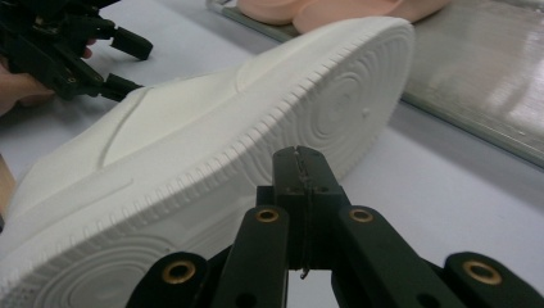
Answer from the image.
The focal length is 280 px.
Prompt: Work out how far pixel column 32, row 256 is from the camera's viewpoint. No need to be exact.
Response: ~11 centimeters

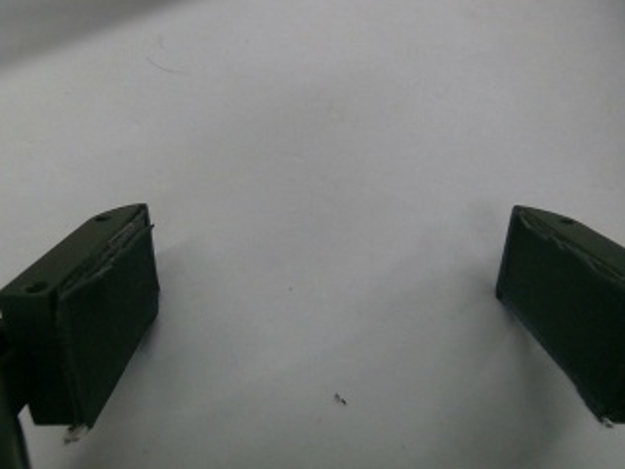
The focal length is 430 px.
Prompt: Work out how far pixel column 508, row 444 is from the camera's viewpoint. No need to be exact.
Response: ~9 centimeters

